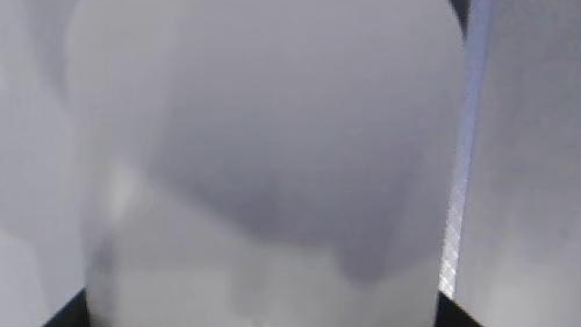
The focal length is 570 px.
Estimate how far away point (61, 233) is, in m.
0.144
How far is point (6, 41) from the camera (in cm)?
12.4
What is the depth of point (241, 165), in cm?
9.7
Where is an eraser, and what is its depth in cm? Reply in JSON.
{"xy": [260, 173], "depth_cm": 9.7}
